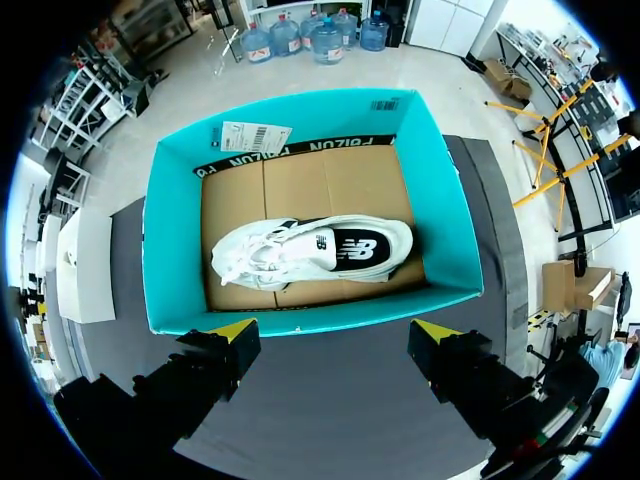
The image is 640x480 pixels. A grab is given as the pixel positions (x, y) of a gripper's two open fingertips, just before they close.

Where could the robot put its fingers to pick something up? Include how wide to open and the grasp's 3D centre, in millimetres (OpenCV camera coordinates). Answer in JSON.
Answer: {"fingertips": [[293, 219], [299, 285]], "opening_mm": 90, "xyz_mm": [-52, 8, 278]}

